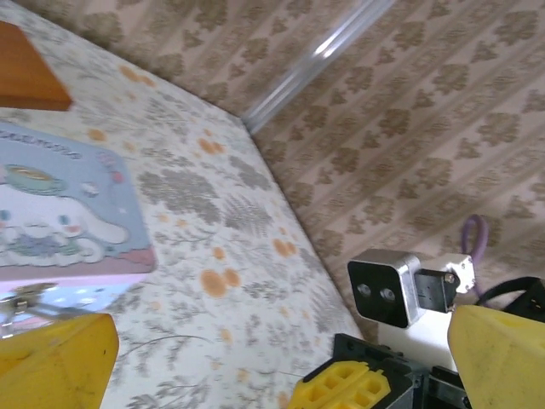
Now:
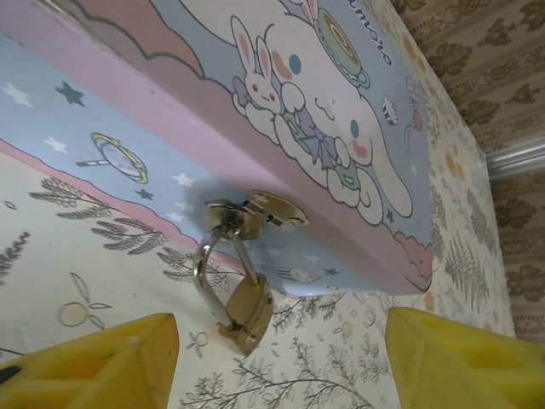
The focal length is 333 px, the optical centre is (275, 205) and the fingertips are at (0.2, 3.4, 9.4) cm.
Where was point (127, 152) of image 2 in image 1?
out of view
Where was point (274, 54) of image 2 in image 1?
out of view
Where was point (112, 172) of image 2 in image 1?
out of view
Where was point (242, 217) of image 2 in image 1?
[22, 298]
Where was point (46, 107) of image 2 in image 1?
out of view
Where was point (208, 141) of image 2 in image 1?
out of view
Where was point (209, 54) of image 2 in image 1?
out of view
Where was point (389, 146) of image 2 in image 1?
[96, 210]
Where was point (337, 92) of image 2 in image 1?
[42, 207]
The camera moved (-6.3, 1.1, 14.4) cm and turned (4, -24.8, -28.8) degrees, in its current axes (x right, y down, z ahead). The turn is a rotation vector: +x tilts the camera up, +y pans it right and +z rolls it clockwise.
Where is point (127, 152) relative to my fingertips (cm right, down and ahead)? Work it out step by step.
Same point in image 1: out of view, so can't triangulate
Depth ~ 9.2 cm
Right of the camera = (x - centre x) * depth / focal length = (127 - 275) * 9.2 / 333 = -4.1 cm
Down from the camera = (y - centre y) * depth / focal length = (152 - 205) * 9.2 / 333 = -1.5 cm
Offset = (right, down, depth) - fingertips = (-4.1, -1.5, 9.2) - (0.2, 3.4, 9.4) = (-4.3, -4.9, -0.2) cm
Is that point where the fingertips would close? no
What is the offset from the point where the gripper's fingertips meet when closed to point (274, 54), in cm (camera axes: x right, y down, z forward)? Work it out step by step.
Same point in image 1: out of view, so can't triangulate
Depth ~ 10.1 cm
Right of the camera = (x - centre x) * depth / focal length = (274 - 275) * 10.1 / 333 = 0.0 cm
Down from the camera = (y - centre y) * depth / focal length = (54 - 205) * 10.1 / 333 = -4.6 cm
Offset = (right, down, depth) - fingertips = (0.0, -4.6, 10.1) - (0.2, 3.4, 9.4) = (-0.2, -8.0, 0.7) cm
Is that point where the fingertips would close? no
